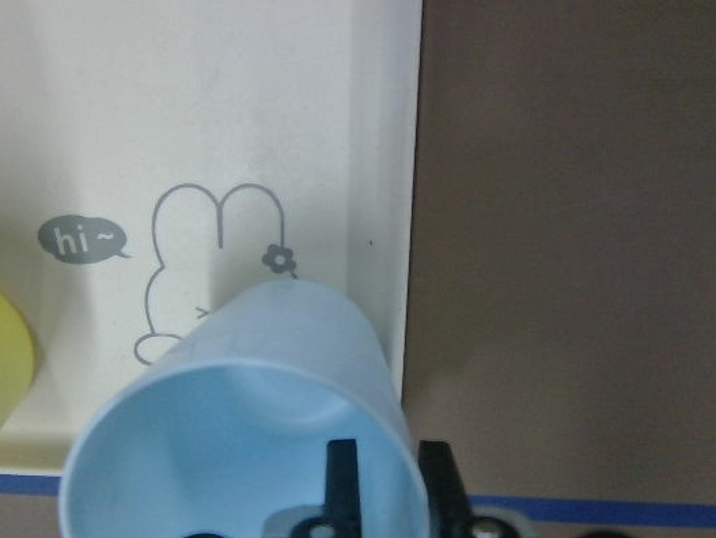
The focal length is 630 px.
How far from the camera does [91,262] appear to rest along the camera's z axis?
0.203 meters

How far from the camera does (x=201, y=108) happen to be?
0.614 ft

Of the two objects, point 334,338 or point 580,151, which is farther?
point 580,151

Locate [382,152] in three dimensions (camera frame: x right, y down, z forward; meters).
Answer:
(0.007, -0.035, 0.189)

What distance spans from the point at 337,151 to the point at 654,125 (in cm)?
9.5

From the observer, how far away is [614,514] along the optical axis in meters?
0.231

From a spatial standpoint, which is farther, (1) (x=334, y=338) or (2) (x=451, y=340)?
(2) (x=451, y=340)

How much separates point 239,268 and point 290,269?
1.6cm

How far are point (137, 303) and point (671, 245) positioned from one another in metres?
0.173

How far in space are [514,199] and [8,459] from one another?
195 millimetres

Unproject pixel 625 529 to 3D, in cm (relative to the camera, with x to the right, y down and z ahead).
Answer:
(9.7, 9.5, 23.3)

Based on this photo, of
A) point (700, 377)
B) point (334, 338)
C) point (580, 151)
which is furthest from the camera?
point (700, 377)

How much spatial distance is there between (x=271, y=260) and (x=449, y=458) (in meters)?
0.088

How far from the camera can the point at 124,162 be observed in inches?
7.59

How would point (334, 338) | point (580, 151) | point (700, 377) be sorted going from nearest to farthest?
1. point (334, 338)
2. point (580, 151)
3. point (700, 377)

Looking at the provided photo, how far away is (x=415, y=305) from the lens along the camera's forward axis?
20.8cm

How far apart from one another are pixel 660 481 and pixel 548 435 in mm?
45

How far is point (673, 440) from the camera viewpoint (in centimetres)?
22.2

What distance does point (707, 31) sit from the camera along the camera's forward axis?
0.181 meters

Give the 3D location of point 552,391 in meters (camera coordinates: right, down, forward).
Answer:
(0.066, 0.042, 0.217)

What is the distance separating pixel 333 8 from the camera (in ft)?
0.583

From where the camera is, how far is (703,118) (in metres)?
0.189
